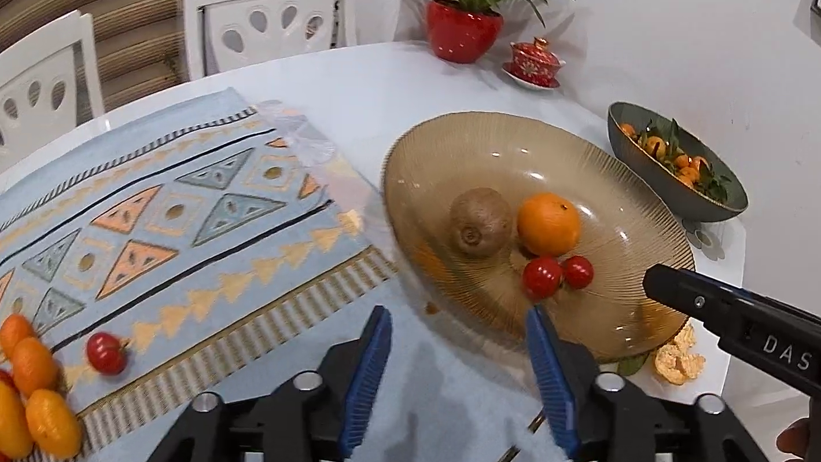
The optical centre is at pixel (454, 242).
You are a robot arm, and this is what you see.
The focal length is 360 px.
Using the camera axes x right, y down, z forward, what are the x, y, z coordinates of the kiwi in inches?
[0.7, -0.4, 10.9]

